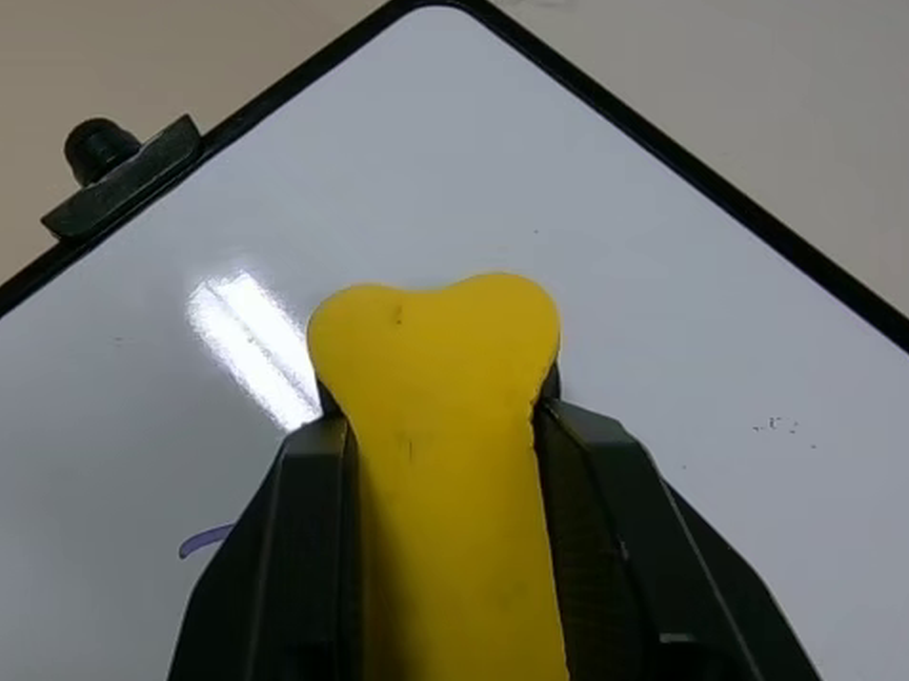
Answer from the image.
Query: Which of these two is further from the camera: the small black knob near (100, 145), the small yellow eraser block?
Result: the small black knob
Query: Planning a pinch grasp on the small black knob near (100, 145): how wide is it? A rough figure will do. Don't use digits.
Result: one centimetre
